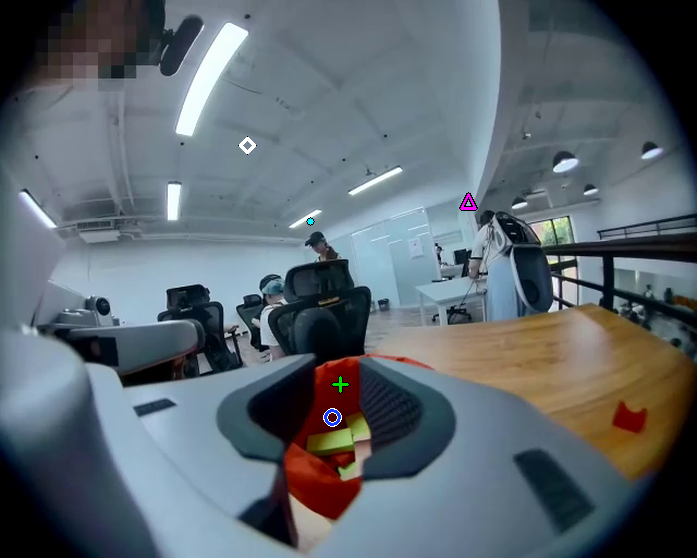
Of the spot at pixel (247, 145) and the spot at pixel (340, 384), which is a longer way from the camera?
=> The spot at pixel (247, 145) is further away.
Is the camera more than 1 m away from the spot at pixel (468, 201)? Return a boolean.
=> true
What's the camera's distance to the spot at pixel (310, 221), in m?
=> Around 5.65 m.
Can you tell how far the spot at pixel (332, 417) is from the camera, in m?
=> Roughly 0.20 m.
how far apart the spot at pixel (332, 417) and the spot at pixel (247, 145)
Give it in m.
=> Somewhere around 3.72 m.
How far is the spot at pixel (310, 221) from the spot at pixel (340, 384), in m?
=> I get 5.93 m.
